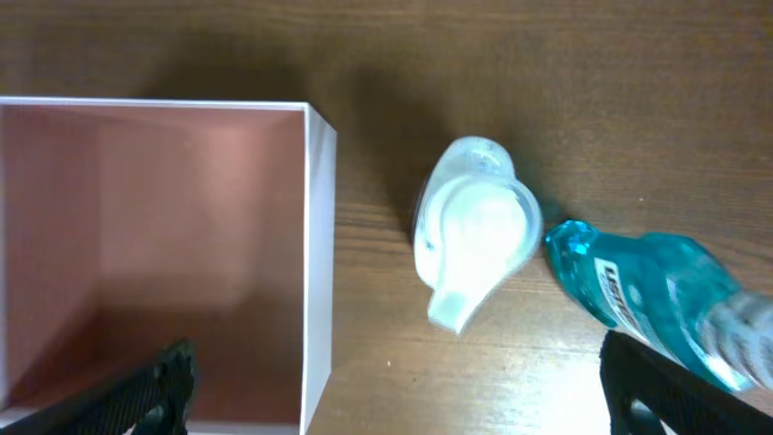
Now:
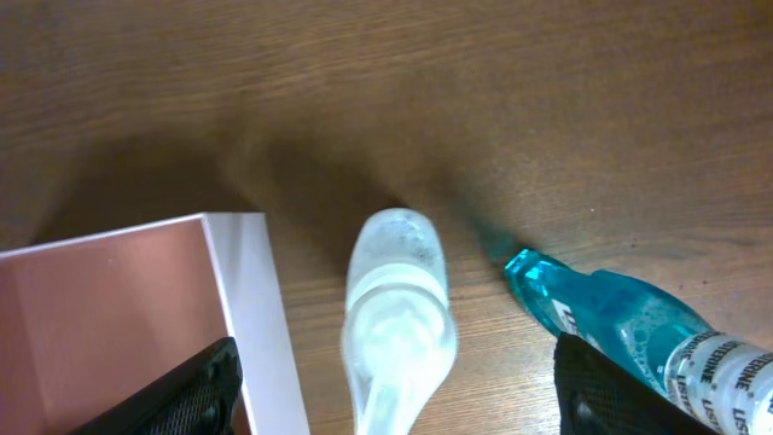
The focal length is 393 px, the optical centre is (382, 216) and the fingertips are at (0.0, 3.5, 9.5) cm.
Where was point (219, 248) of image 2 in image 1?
[311, 140]
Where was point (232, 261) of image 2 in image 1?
[316, 158]
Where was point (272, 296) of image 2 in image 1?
[329, 208]
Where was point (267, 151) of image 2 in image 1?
[353, 75]
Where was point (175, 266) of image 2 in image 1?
[247, 161]
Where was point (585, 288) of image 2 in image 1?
[635, 245]
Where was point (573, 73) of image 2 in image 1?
[657, 66]
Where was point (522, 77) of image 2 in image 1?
[607, 60]
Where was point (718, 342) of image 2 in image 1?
[757, 296]
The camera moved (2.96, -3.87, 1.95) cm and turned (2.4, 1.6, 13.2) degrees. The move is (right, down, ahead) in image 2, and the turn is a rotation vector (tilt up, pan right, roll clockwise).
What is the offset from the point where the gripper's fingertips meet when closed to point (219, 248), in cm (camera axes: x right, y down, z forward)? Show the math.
In image 1: (311, 140)
Lens distortion: small
With the camera's turn undone = (311, 140) rotated by (-2.4, -1.6, -13.2) degrees = (287, 176)
Disparity in y = 176 - 248 = -72 px
Pixels from centre = 176 - 216 = -40 px
Depth = (focal length * move down - pixels from centre * move ahead) / disparity = (393 * (-3.87) - (-40) * 1.95) / (-72) = (-1520.91 - (-78)) / (-72) = -1442.91 / (-72) = 20.0 cm
Right of the camera = (x - centre x) * depth / focal length = (219 - 382) * 20.0 / 393 = -8.3 cm
Down from the camera = (y - centre y) * depth / focal length = (248 - 216) * 20.0 / 393 = 1.6 cm
From the fingertips = (right, down, depth) - fingertips = (-8.3, 1.6, 20.0) - (0.0, 3.5, 9.5) = (-8.3, -1.9, 10.5) cm
Between the fingers? no
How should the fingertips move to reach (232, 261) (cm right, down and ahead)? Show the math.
In image 1: (316, 158)
Lens distortion: small
With the camera's turn undone = (316, 158) rotated by (-2.4, -1.6, -13.2) degrees = (295, 192)
Disparity in y = 192 - 261 = -69 px
Pixels from centre = 192 - 216 = -24 px
Depth = (focal length * move down - pixels from centre * move ahead) / disparity = (393 * (-3.87) - (-24) * 1.95) / (-69) = (-1520.91 - (-46.8)) / (-69) = -1474.11 / (-69) = 21.4 cm
Right of the camera = (x - centre x) * depth / focal length = (232 - 382) * 21.4 / 393 = -8.2 cm
Down from the camera = (y - centre y) * depth / focal length = (261 - 216) * 21.4 / 393 = 2.5 cm
From the fingertips = (right, down, depth) - fingertips = (-8.2, 2.5, 21.4) - (0.0, 3.5, 9.5) = (-8.2, -1.0, 11.9) cm
Between the fingers? no
